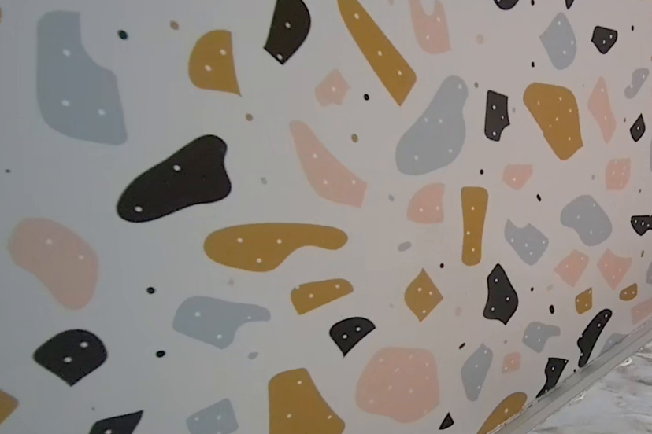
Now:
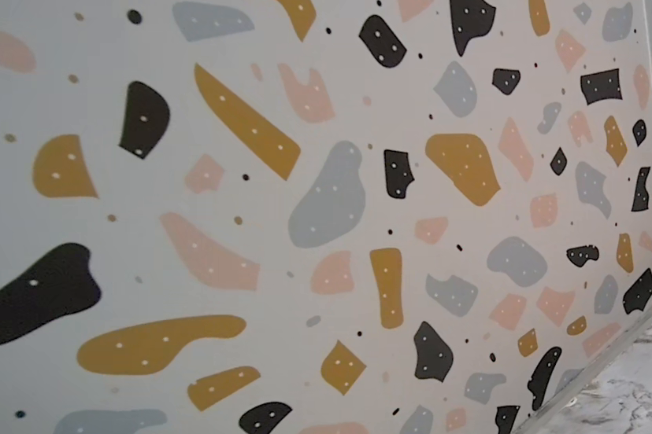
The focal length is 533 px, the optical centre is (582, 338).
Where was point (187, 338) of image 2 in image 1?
[296, 243]
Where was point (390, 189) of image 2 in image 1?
[487, 130]
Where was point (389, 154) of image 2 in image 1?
[491, 95]
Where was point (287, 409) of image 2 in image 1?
[371, 326]
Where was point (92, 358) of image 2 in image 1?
[216, 249]
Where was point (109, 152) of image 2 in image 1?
[254, 52]
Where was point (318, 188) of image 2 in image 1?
[426, 118]
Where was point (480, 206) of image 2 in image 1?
[563, 160]
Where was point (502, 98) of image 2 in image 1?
[598, 56]
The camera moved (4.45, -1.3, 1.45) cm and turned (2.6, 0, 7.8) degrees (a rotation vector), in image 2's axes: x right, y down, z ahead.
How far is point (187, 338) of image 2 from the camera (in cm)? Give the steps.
In image 1: (296, 243)
Lens distortion: small
With the camera's turn undone = (296, 243) rotated by (-2.6, 0, -7.8) degrees = (289, 307)
Parallax in x = 289 − 187 = 102 px
Pixels from centre = 289 − 582 = -293 px
Depth = (focal length × move right − pixels from centre × move ahead) ÷ parallax = (533 × 4.45 − (-293) × 1.45) ÷ 102 = (2371.85 − (-424.85)) ÷ 102 = 2796.7 ÷ 102 = 27.4 cm
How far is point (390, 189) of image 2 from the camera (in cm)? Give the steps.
In image 1: (487, 130)
Lens distortion: small, but non-square pixels can throw off triangulation
Estimated depth ≈ 33.8 cm
